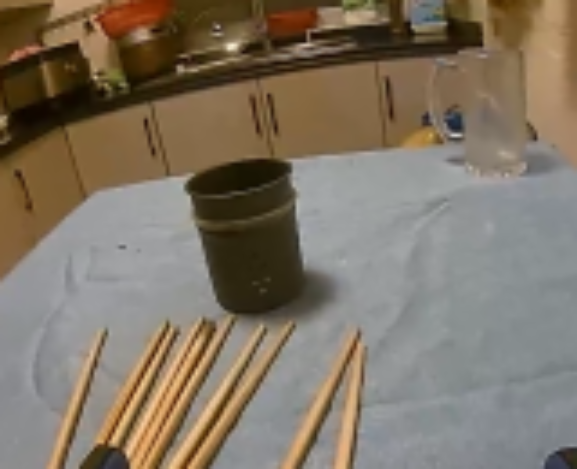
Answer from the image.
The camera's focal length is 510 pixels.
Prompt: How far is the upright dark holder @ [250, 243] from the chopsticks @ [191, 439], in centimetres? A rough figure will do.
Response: Somewhere around 15 cm.

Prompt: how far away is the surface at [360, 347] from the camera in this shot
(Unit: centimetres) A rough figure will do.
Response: It's about 33 cm away.

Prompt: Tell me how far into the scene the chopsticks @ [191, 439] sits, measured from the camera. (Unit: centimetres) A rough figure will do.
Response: The chopsticks @ [191, 439] sits about 27 cm away.

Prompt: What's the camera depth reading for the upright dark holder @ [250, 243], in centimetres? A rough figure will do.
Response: Maybe 37 cm.

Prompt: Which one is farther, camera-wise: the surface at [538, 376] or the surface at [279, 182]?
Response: Farther: the surface at [279, 182]

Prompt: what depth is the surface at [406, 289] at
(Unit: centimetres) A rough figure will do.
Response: That's 39 cm.

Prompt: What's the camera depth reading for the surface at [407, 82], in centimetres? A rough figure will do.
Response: Around 153 cm.

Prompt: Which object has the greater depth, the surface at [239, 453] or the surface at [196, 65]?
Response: It's the surface at [196, 65].

